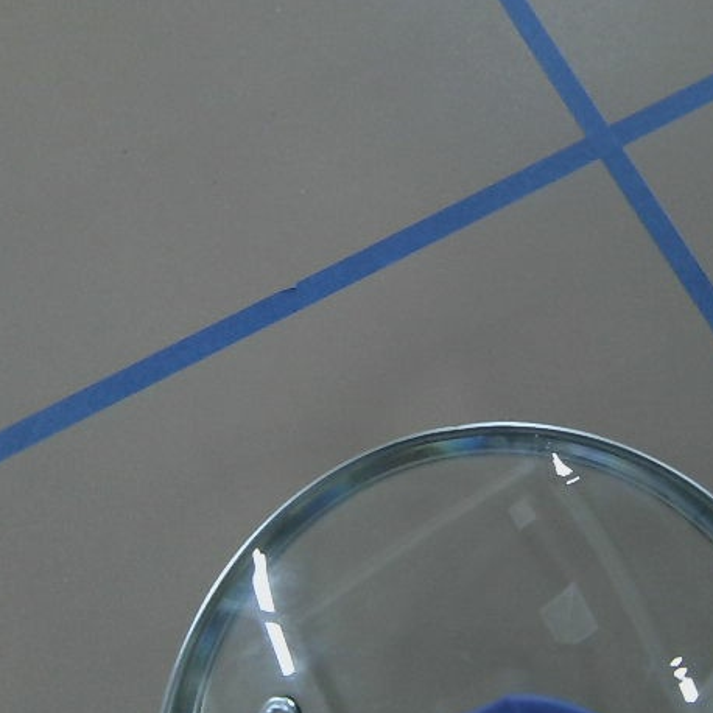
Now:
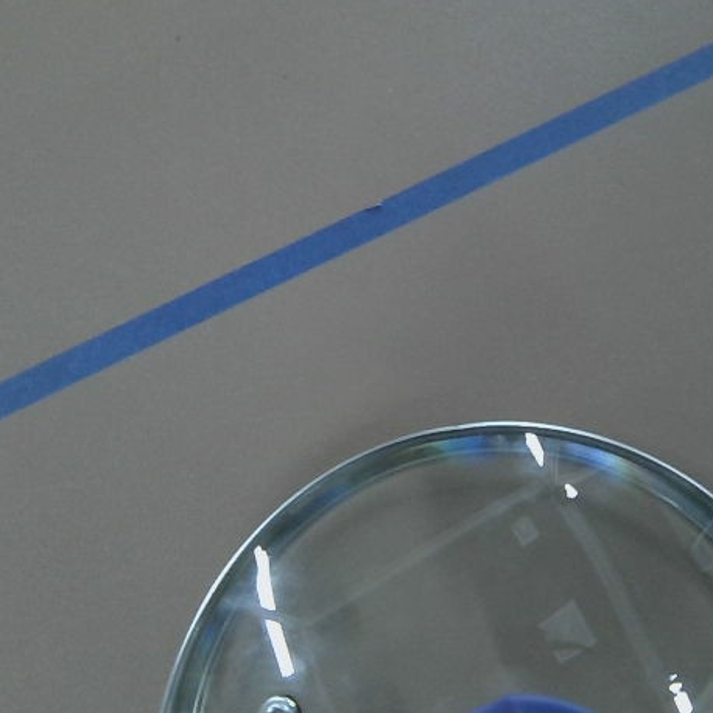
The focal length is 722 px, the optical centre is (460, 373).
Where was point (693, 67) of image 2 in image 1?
[552, 167]
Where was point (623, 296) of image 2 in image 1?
[496, 357]
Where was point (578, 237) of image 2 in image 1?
[458, 309]
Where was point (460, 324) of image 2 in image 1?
[361, 384]
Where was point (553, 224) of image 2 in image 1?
[438, 299]
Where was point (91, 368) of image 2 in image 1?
[52, 429]
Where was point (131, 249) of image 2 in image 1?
[86, 329]
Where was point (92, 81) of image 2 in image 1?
[53, 189]
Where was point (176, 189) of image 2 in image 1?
[124, 277]
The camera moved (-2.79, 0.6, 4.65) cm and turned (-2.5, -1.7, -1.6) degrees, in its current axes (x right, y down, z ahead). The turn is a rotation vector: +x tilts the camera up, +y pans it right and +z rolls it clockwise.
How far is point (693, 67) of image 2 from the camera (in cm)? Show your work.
Same point in image 1: (552, 167)
Lens distortion: small
Corrected for the turn = (552, 167) rotated by (2.5, 1.7, 1.6) degrees = (582, 135)
Shift in x = 582 − 693 = -111 px
Pixels from centre = 582 − 460 = 122 px
Depth = (focal length × move right − pixels from centre × move ahead) ÷ shift = (722 × (-2.79) − 122 × 4.65) ÷ (-111) = (-2014.38 − 567.3) ÷ (-111) = -2581.68 ÷ (-111) = 23.3 cm
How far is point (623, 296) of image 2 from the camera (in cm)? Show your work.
Same point in image 1: (496, 357)
Lens distortion: small
Corrected for the turn = (496, 357) rotated by (2.5, 1.7, 1.6) degrees = (518, 327)
Shift in x = 518 − 623 = -105 px
Pixels from centre = 518 − 460 = 58 px
Depth = (focal length × move right − pixels from centre × move ahead) ÷ shift = (722 × (-2.79) − 58 × 4.65) ÷ (-105) = (-2014.38 − 269.7) ÷ (-105) = -2284.08 ÷ (-105) = 21.8 cm
